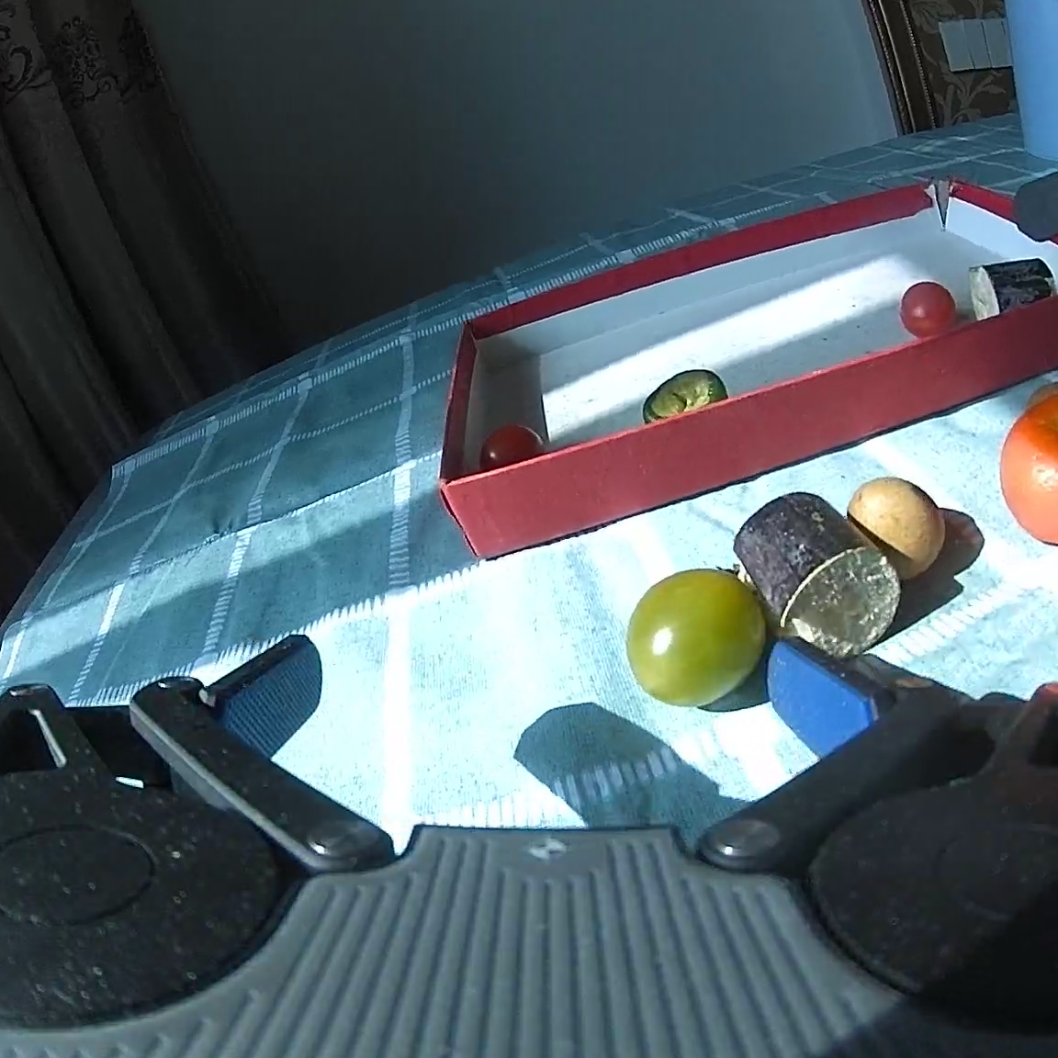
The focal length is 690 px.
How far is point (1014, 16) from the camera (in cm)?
42.1
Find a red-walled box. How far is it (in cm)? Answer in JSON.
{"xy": [786, 309], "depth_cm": 34.2}
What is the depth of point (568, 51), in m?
1.00
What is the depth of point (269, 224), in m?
1.19
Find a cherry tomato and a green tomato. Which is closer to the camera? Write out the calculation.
Cherry tomato: at (929, 309), depth ≈ 26.0 cm
Green tomato: at (694, 632), depth ≈ 14.9 cm
Depths: 14.9 < 26.0
Answer: green tomato
